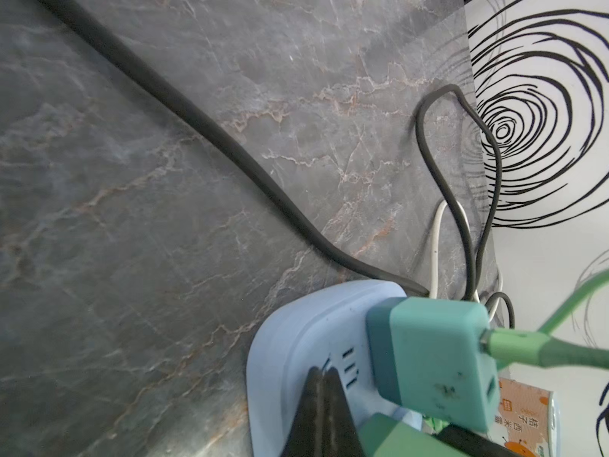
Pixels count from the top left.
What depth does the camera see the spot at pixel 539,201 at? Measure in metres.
0.368 metres
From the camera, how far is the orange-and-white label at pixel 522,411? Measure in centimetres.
27.3 centimetres
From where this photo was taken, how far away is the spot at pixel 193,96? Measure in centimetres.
10.9 centimetres
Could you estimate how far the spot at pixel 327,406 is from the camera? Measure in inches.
2.8 inches
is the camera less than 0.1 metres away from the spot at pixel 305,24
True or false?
false
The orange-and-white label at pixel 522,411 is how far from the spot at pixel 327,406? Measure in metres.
0.350 metres
